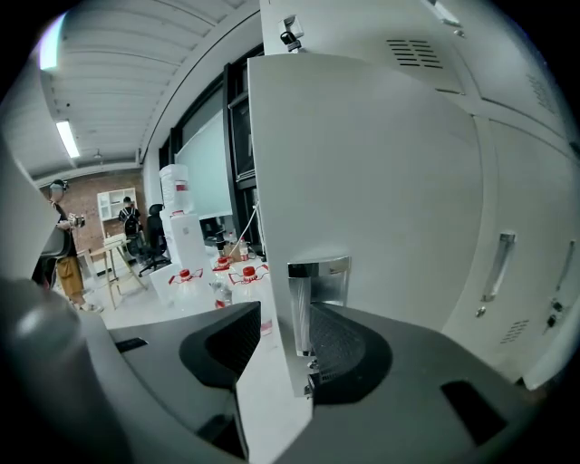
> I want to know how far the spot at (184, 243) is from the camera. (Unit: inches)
It's 41.1 in away.
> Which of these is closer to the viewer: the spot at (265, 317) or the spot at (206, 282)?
Looks like the spot at (265, 317).
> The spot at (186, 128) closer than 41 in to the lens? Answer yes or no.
No
